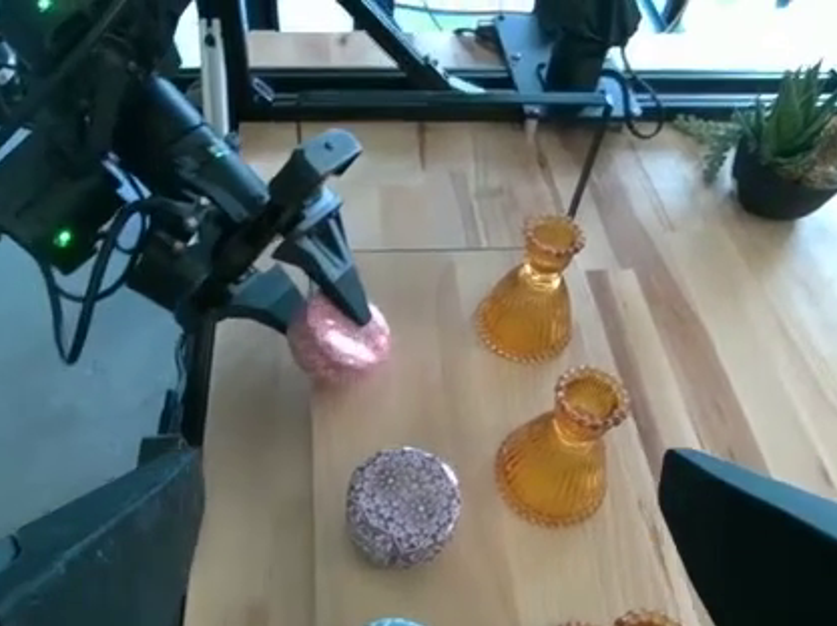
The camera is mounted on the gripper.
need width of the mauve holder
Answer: The real-world width of the mauve holder is close to 0.062 metres.
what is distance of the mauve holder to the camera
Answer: The z-distance from the camera to the mauve holder is 0.353 metres.
